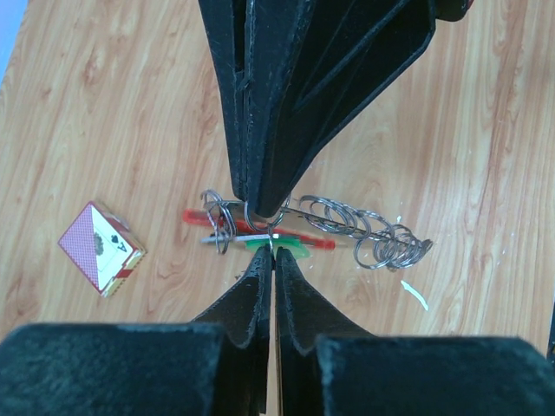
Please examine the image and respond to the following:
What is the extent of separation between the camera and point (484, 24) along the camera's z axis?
37.0 cm

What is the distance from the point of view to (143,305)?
0.414m

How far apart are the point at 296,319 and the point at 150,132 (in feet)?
1.374

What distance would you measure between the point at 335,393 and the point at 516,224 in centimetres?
36.5

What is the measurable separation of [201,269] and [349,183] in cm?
18.0

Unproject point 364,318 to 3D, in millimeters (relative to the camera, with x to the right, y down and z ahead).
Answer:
(82, 104, 352)

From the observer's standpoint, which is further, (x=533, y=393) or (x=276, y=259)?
(x=276, y=259)

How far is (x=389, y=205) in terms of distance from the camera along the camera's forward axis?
364 millimetres

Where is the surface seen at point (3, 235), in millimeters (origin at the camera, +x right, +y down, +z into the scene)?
(-357, 36, 485)

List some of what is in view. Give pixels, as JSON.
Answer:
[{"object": "keyring", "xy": [355, 229]}, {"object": "oblong green plastic tag", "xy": [289, 243]}]

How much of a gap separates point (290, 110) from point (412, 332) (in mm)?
301

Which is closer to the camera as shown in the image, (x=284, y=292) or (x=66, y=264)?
(x=284, y=292)

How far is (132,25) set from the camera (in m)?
0.489

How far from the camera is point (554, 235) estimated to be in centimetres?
32.3

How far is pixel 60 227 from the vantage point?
0.463m

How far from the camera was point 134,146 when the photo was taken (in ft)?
1.490

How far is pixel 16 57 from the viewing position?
535mm

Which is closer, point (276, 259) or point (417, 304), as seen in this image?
point (276, 259)
